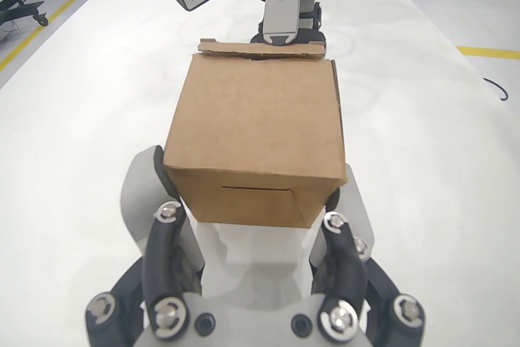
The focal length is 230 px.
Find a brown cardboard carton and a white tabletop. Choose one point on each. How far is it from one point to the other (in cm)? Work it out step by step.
Brown cardboard carton: at (254, 119), depth ≈ 10.8 cm
White tabletop: at (59, 147), depth ≈ 20.2 cm
Gap across the image ≈ 18.1 cm
Depth gap = 20.2 − 10.8 = 9.4 cm
Straight-line distance = √(gap across the image² + depth gap²) = √(18.1² + 9.4²) = 20.4 cm
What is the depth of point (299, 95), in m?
0.117
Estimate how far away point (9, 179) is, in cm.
18.2
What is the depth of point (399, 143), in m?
0.206
